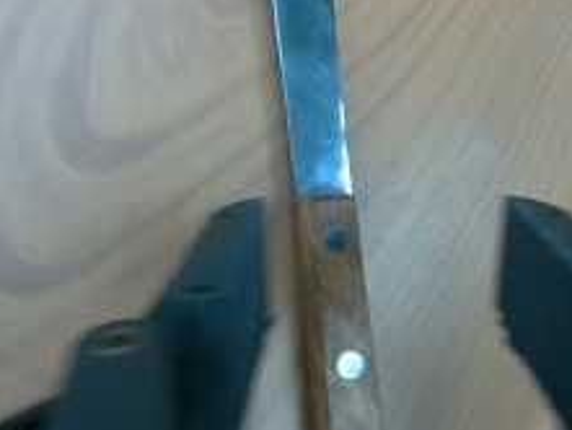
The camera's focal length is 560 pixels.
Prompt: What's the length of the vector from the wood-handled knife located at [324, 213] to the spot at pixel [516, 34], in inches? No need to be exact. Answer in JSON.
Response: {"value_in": 3}

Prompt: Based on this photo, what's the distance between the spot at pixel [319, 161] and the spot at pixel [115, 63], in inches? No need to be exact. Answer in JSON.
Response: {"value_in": 2}

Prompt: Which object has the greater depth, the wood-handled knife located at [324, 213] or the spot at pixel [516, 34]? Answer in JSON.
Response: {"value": "spot at pixel [516, 34]"}

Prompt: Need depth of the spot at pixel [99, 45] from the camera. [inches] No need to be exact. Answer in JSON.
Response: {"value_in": 5}

